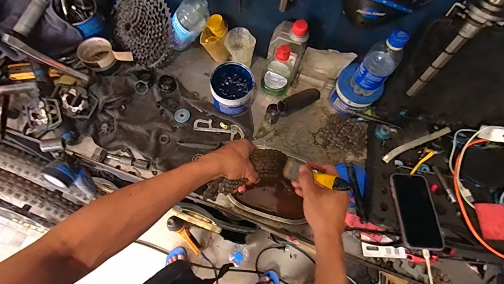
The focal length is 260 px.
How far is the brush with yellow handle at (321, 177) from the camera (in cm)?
48.2
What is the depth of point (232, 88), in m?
0.598
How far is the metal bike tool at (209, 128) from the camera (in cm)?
64.8
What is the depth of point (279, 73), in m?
0.605
